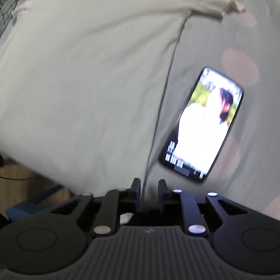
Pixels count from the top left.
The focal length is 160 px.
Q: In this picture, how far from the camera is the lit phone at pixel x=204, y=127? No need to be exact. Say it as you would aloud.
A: ten inches
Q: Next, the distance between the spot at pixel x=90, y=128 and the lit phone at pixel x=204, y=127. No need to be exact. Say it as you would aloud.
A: eight inches
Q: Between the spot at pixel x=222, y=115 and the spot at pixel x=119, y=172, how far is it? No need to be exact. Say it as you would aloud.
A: eight inches
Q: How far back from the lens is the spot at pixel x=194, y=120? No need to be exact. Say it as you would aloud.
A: ten inches
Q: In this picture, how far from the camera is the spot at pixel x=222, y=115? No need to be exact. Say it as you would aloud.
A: ten inches
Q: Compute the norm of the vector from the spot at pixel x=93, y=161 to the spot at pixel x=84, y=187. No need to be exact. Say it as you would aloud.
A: two inches
